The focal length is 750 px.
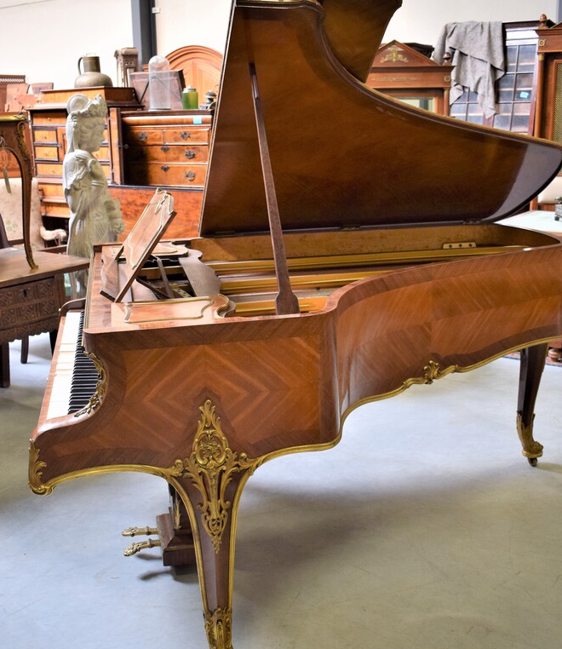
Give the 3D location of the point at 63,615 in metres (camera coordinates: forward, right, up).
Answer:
(2.26, -0.65, -0.87)

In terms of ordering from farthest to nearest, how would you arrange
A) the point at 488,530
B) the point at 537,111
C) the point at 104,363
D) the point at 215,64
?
the point at 215,64 → the point at 537,111 → the point at 488,530 → the point at 104,363

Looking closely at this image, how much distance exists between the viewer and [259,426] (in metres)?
1.84

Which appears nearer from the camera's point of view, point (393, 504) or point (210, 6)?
point (393, 504)

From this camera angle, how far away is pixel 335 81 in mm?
2212

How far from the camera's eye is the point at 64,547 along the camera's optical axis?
2.64 meters

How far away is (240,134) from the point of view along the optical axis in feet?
8.19

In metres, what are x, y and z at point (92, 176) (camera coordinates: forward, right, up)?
(3.86, -0.96, 0.75)

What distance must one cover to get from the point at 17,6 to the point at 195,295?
10.4m

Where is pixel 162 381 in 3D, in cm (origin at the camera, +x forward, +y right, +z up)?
(174, -27, -13)

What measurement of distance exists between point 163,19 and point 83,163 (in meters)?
6.41

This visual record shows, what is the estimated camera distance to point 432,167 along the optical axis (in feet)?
9.32

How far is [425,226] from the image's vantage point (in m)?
3.16

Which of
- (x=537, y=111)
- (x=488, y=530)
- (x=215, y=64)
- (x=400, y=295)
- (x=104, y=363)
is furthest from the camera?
(x=215, y=64)

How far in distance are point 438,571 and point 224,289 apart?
1.18 metres

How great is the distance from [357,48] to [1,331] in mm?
2373

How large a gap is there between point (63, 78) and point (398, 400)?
8.50 meters

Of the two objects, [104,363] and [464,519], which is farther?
[464,519]

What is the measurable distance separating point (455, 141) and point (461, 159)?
0.45 ft

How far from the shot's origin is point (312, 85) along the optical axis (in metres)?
2.23

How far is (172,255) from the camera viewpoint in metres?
2.79

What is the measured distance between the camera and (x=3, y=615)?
2.27 meters
